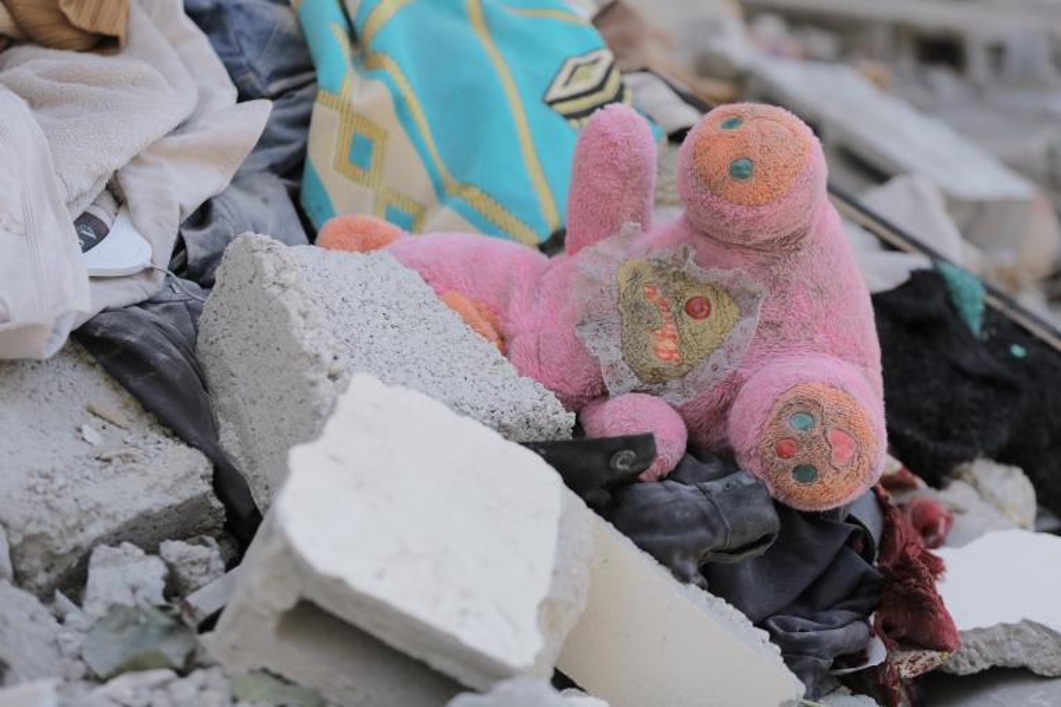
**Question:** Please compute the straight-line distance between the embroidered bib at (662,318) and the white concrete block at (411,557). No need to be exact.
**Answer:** around 1 foot

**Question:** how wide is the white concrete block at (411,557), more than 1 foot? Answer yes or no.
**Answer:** no

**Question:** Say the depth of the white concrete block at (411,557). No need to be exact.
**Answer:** around 4 feet

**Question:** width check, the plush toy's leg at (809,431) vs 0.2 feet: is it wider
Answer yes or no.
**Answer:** yes

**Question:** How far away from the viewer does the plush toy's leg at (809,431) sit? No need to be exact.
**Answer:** around 4 feet

